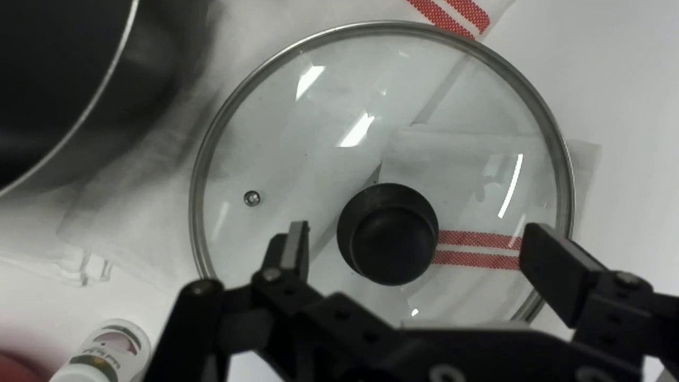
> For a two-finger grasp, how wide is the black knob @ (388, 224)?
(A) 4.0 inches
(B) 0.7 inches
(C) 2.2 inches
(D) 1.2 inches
(C)
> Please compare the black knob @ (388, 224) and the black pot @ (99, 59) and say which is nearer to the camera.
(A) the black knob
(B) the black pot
(A)
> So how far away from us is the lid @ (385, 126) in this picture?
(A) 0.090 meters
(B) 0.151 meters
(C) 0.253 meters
(C)
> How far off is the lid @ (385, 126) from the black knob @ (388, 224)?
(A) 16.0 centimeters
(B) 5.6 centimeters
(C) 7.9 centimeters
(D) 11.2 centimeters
(C)
